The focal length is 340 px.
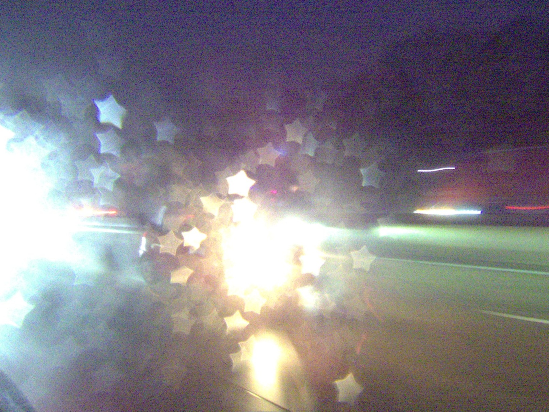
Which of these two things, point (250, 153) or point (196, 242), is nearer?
point (196, 242)

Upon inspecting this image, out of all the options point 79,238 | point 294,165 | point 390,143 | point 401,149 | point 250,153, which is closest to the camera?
point 79,238

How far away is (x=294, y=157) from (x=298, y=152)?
33.5 ft

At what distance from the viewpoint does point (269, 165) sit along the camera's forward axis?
56.3 meters

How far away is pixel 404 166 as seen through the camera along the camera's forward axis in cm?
4719

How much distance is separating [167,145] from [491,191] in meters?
68.9

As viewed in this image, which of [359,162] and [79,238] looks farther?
[359,162]

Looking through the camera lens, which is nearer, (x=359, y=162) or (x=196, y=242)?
(x=196, y=242)

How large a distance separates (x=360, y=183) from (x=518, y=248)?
36583 mm

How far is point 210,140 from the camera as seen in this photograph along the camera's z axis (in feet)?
214

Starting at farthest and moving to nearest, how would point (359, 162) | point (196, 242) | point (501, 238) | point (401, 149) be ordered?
point (401, 149) → point (359, 162) → point (501, 238) → point (196, 242)

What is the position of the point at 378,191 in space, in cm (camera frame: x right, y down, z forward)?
(1312, -177, 4347)

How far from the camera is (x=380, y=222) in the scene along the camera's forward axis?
13.1 metres

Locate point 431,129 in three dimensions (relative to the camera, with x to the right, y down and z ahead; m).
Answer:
(23.27, -10.99, 51.31)

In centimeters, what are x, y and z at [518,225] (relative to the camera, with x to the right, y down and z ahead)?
(629, 49, 896)

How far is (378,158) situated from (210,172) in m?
42.1

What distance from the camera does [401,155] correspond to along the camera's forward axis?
47.0 metres

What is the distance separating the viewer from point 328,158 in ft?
150

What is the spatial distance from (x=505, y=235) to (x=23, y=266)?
12885mm

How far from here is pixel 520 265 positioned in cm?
872

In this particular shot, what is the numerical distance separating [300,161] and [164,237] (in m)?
52.3

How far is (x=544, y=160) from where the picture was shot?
18.2 m

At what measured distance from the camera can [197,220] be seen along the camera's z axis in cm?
797
